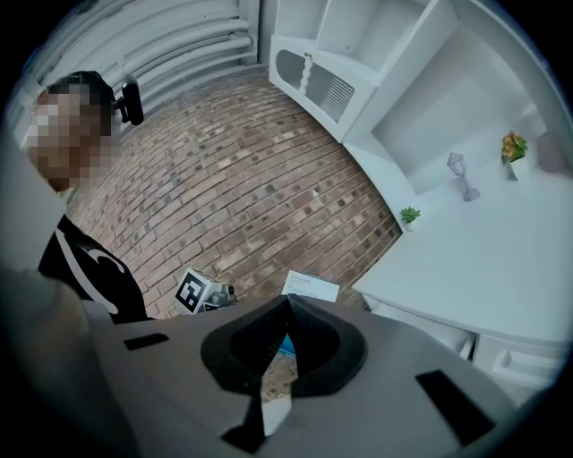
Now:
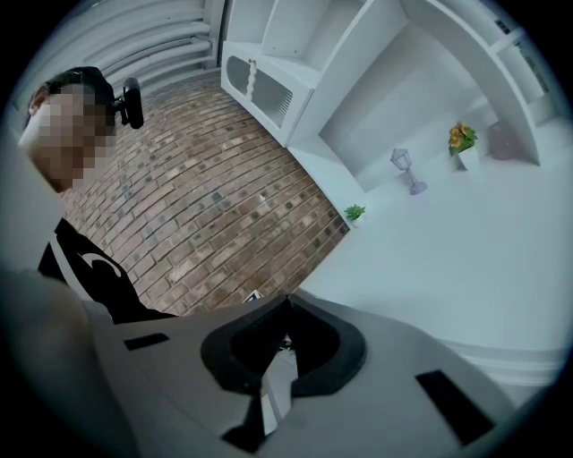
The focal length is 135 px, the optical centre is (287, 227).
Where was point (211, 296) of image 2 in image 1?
[258, 288]
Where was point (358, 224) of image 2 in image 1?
[413, 227]
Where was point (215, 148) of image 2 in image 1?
[267, 141]
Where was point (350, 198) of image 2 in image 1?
[404, 199]
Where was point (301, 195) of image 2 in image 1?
[353, 193]
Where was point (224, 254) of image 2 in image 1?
[275, 247]
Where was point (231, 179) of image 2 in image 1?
[284, 172]
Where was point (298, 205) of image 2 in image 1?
[350, 203]
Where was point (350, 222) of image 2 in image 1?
[404, 224]
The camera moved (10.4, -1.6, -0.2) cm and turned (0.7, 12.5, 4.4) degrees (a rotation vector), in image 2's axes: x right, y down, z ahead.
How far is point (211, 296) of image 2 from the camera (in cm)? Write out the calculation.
Match in image 1: (258, 288)
Lens distortion: too large to triangulate
Estimated depth ≈ 47.5 cm
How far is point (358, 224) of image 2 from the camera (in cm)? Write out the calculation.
Match in image 1: (413, 227)
Lens distortion: too large to triangulate
Estimated depth ≈ 55.6 cm
